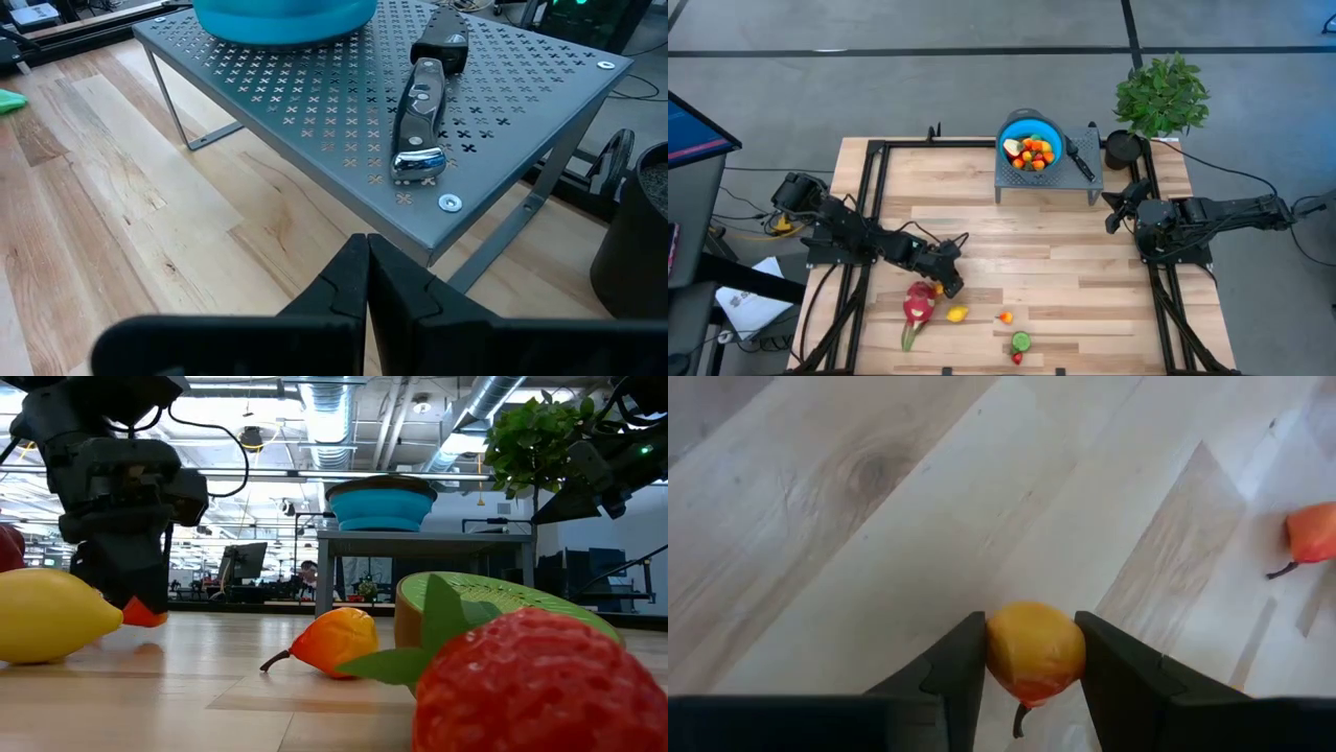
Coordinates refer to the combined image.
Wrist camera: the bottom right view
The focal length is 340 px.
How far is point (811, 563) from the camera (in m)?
0.100
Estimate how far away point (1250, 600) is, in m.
0.178
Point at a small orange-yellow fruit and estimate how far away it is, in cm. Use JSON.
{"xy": [1033, 650], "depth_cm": 8.8}
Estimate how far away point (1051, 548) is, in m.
0.131
